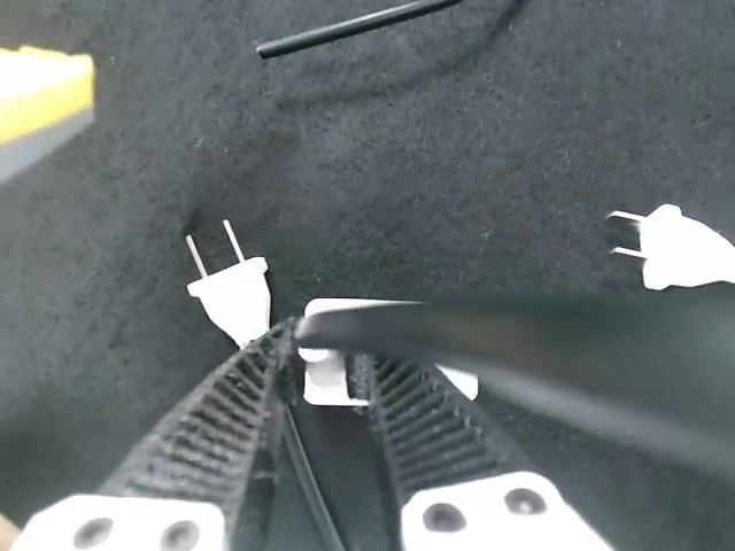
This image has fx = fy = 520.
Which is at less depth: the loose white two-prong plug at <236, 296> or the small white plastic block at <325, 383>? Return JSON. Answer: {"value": "small white plastic block"}
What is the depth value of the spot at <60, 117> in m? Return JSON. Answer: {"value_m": 0.09}
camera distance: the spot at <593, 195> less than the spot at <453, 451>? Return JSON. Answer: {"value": false}
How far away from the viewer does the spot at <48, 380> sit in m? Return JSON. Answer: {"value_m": 0.17}
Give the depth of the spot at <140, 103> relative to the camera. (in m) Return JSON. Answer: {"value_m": 0.18}
